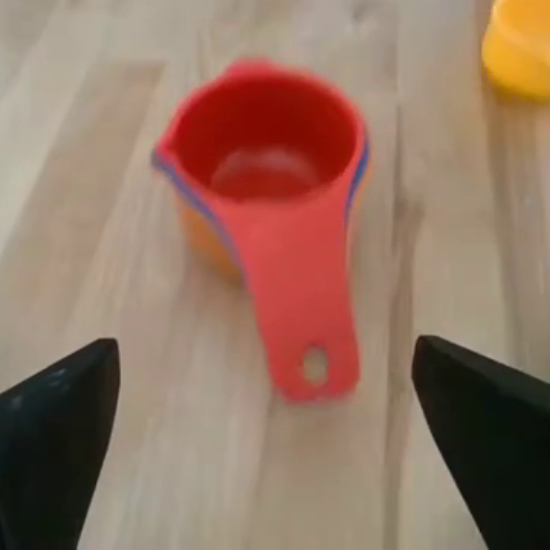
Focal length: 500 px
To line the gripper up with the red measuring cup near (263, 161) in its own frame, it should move 1 cm to the right and 3 cm up.
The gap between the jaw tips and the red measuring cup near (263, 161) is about 15 cm.
